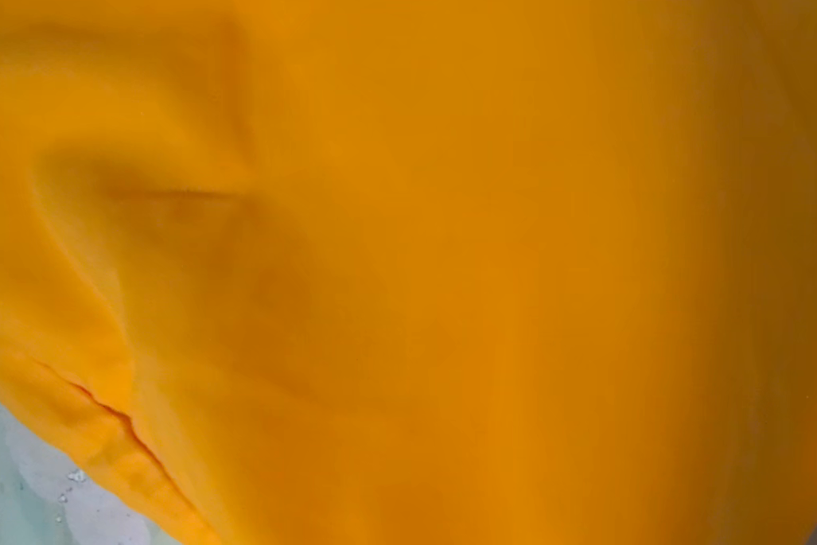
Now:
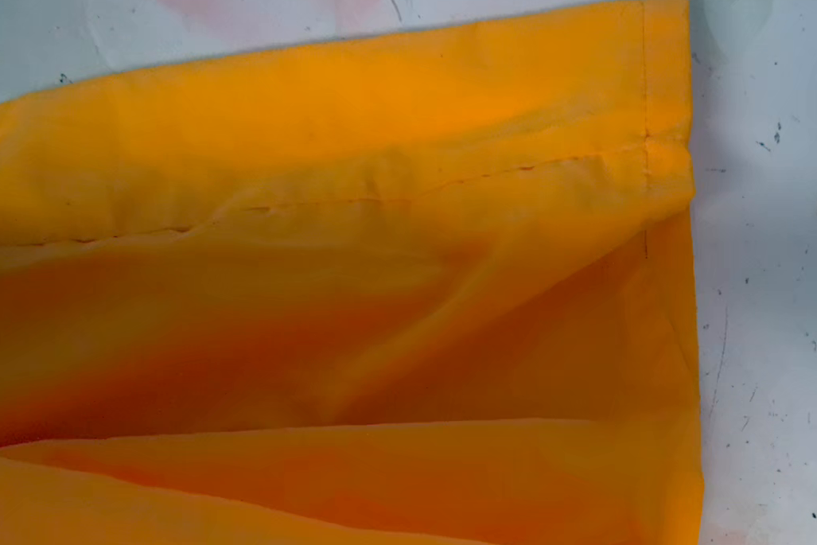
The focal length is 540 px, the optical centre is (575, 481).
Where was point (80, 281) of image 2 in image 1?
out of view
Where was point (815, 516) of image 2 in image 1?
out of view
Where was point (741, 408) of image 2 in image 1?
out of view
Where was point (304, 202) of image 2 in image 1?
out of view
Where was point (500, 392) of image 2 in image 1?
out of view
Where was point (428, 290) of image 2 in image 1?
out of view
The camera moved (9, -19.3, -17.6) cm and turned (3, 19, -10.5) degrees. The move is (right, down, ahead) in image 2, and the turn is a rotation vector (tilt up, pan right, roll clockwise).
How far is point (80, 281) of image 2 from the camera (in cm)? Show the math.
In image 1: out of view, so can't triangulate
Depth: about 26.9 cm
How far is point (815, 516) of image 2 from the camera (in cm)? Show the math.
In image 1: out of view, so can't triangulate
Depth: about 27.3 cm
